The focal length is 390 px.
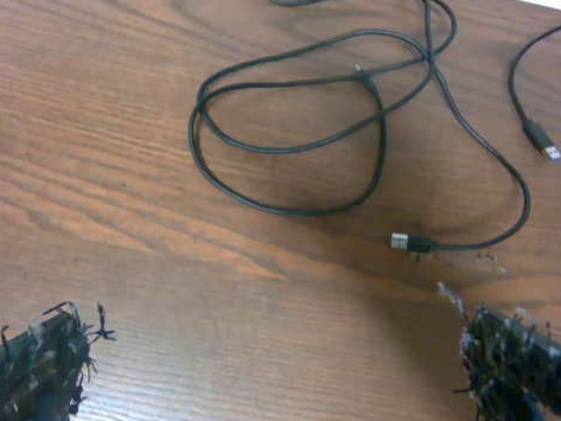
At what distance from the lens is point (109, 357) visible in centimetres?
26.9

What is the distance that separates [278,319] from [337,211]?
101 millimetres

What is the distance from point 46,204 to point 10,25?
179 millimetres

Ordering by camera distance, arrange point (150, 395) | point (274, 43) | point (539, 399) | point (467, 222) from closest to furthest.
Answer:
point (539, 399) → point (150, 395) → point (467, 222) → point (274, 43)

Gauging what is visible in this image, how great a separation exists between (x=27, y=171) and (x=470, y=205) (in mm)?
373

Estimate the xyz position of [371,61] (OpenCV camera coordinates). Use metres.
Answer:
(0.089, -0.145, 0.376)

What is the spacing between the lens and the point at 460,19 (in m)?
0.407

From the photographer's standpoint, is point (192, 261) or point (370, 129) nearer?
point (192, 261)

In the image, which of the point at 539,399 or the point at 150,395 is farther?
the point at 150,395

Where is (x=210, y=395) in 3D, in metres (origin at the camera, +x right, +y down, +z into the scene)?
(-0.050, 0.132, 0.271)

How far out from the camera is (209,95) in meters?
0.339

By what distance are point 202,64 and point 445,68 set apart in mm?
238

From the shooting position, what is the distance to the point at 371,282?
31.1cm

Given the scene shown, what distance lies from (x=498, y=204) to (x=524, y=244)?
1.58 inches

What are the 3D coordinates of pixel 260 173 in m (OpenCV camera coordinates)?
(-0.017, -0.031, 0.326)

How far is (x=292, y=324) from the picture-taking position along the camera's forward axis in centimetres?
29.3

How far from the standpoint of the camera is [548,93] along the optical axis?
0.393 meters

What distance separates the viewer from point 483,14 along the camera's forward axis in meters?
0.413

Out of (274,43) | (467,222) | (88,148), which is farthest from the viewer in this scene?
(274,43)

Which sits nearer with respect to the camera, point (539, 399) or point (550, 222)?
point (539, 399)

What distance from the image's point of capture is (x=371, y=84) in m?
0.367

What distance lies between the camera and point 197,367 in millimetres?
276

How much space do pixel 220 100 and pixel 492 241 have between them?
0.267m
